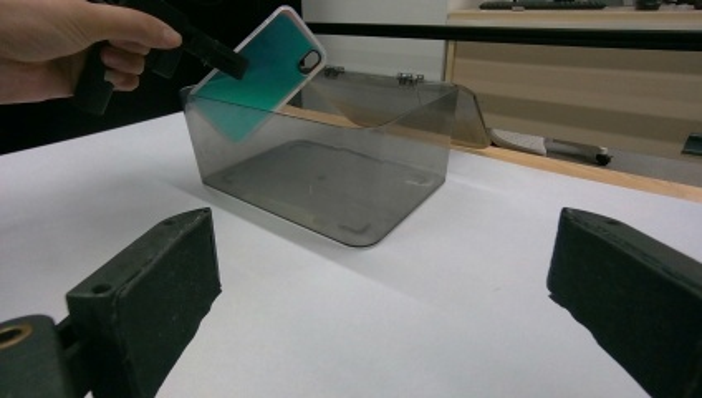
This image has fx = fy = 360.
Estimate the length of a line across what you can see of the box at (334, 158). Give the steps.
Actual span ≈ 32.4 cm
Endpoints: (207, 183), (483, 131)
Apparent span = √((483 - 207)² + (183 - 131)²) = 281 px
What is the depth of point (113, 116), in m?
0.962
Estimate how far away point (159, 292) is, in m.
0.068
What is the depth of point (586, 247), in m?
0.085
